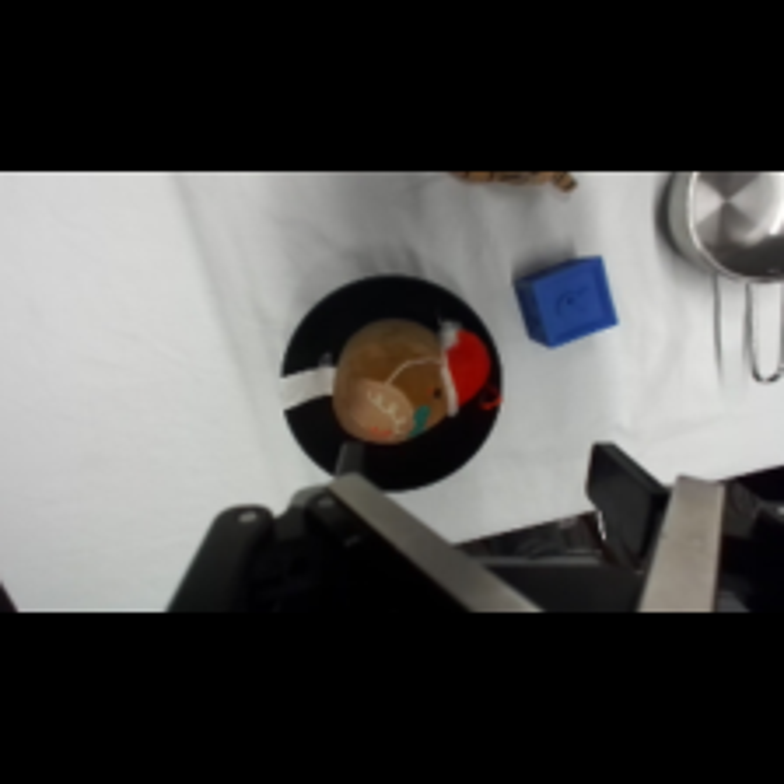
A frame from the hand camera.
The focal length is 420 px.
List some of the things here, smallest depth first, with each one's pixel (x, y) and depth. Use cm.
- blue cube: [568, 302], 32.7 cm
- stainless steel pot: [726, 222], 35.5 cm
- black round plate: [435, 456], 36.5 cm

